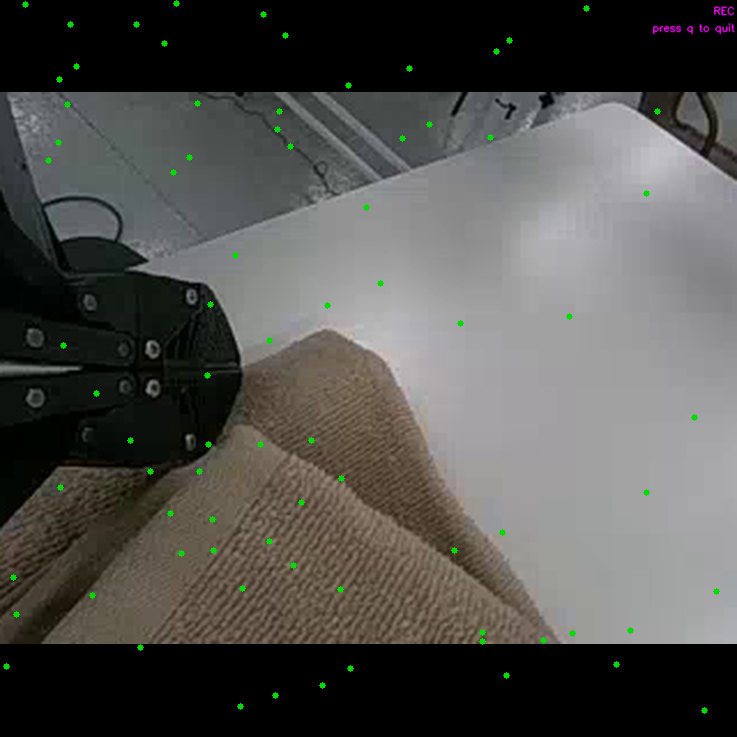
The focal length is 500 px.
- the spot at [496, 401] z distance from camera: 10.4 inches
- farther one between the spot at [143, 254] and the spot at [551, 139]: the spot at [143, 254]
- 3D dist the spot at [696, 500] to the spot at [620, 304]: 5.7 inches
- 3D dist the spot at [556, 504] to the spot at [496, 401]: 2.4 inches
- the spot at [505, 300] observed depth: 12.3 inches
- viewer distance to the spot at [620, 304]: 13.5 inches
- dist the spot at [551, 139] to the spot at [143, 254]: 44.5 inches
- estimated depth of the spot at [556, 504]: 9.2 inches
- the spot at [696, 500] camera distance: 10.2 inches
